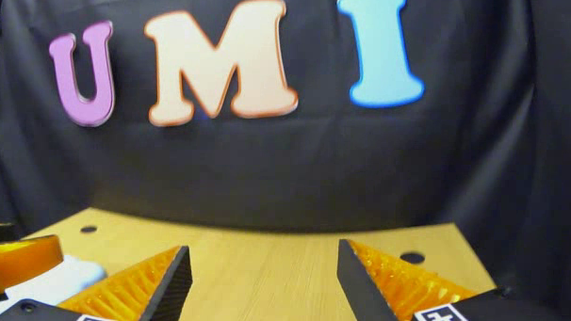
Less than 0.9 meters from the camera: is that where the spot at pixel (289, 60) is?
Yes.

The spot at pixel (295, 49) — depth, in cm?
Approx. 66 centimeters.

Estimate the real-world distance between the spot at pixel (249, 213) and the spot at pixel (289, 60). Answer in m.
Approx. 0.44 meters.

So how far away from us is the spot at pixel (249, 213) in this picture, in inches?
Approx. 30 inches.

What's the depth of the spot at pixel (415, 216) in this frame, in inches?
Approx. 29 inches.

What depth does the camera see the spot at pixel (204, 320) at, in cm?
Approx. 45 centimeters.

